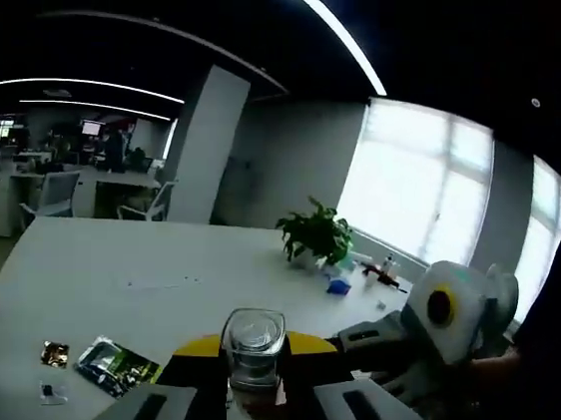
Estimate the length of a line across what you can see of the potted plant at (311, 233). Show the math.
Real size: about 34.3 cm
Endpoints: (296, 212), (334, 264)
Apparent size = sqrt((334 - 296)^2 + (264 - 212)^2) = 64 px
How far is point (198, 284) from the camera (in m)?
0.67
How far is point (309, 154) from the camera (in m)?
2.71
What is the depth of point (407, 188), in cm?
184.5
